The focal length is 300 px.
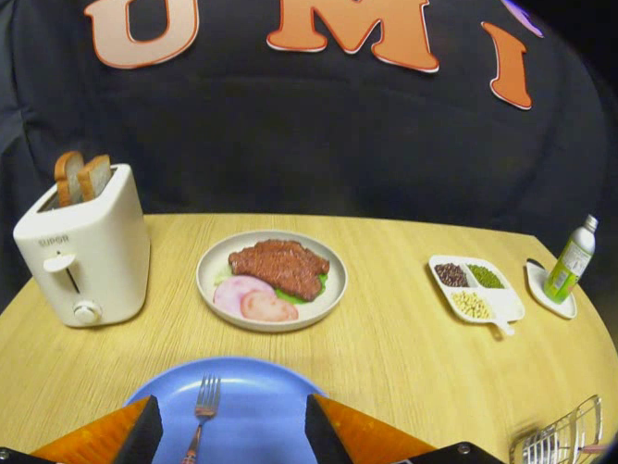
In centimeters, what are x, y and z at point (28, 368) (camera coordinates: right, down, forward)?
(-31.4, 16.9, 19.8)

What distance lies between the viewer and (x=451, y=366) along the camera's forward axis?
0.969 feet

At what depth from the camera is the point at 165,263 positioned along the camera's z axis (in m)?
0.43

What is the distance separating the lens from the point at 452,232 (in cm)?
61.0

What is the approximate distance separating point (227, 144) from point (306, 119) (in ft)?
0.58

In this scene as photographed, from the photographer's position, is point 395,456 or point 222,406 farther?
point 222,406

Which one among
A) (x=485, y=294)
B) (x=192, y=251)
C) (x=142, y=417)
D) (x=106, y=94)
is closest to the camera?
(x=142, y=417)

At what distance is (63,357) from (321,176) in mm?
597

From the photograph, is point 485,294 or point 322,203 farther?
point 322,203

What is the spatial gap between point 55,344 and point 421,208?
0.76 meters

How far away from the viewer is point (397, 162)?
634 mm

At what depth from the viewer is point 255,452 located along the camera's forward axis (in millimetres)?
181

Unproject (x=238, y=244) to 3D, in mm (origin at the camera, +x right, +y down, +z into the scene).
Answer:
(-107, 22, 453)

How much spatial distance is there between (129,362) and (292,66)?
2.048 feet

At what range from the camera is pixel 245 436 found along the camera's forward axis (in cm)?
19.4

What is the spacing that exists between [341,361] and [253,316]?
116 millimetres

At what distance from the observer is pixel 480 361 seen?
11.85 inches

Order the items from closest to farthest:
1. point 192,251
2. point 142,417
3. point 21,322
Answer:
point 142,417 < point 21,322 < point 192,251

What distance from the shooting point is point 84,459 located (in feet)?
0.16

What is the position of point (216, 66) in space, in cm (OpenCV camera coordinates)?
(-15.4, -39.4, 50.8)

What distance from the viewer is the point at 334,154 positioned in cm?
62.4

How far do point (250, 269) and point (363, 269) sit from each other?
0.17m
